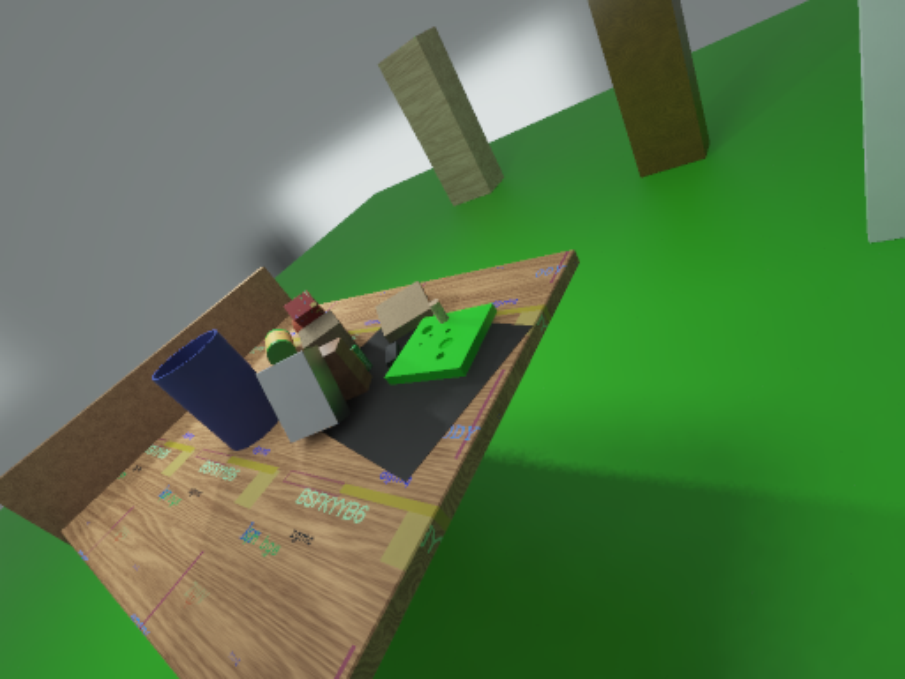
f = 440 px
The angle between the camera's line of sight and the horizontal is 28°.
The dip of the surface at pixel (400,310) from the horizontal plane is 10°.
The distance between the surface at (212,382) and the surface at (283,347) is 25 centimeters.
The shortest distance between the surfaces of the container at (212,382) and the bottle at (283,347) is 11 centimeters.
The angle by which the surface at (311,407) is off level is 66°.
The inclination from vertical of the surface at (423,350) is 90°.
